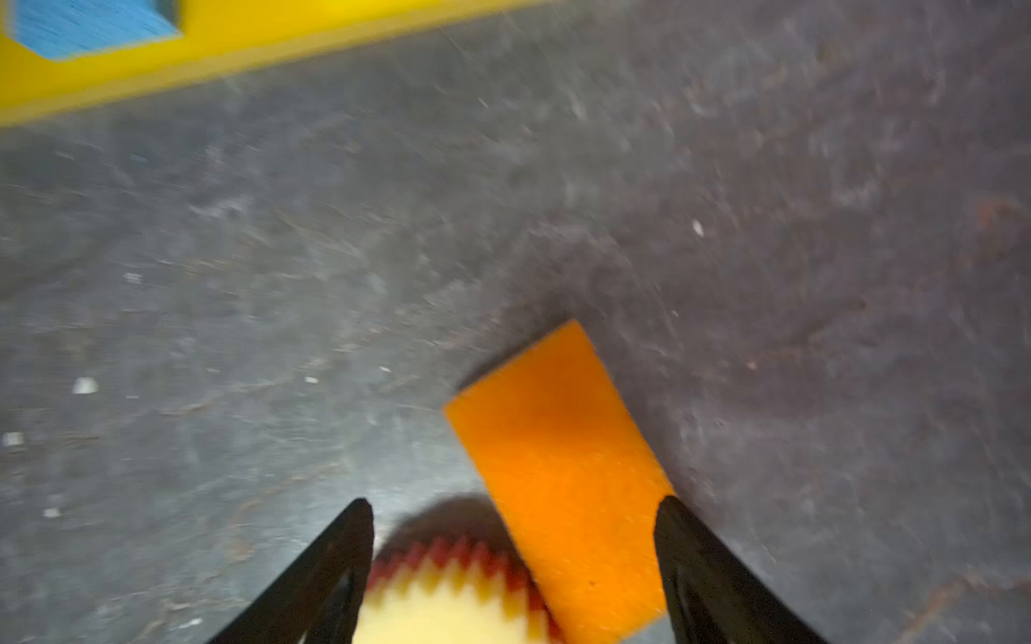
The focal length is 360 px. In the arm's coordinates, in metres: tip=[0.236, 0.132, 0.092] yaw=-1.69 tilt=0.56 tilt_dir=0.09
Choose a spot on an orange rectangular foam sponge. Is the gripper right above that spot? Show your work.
Orange rectangular foam sponge: at (578, 486)
Where the gripper would land: (523, 450)
Offset right in the image ~ 0.023 m
Offset up in the image ~ -0.012 m
Image right, in the arm's axes = (cos(yaw), sin(yaw)) = (cos(-1.69), sin(-1.69)) = (-0.119, -0.993)
Image up, in the arm's axes = (-sin(yaw), cos(yaw)) = (0.993, -0.119)
Move = offset right * image right + offset up * image up = 0.023 * (-0.119, -0.993) + (-0.012) * (0.993, -0.119) = (-0.015, -0.021) m
New position = tip + move = (0.236, 0.132) + (-0.015, -0.021) = (0.221, 0.111) m
Length of the move = sqrt((-0.015)**2 + (-0.021)**2) = 0.026 m
Lined up (within 0.02 m)? 0.026 >= 0.02, so no
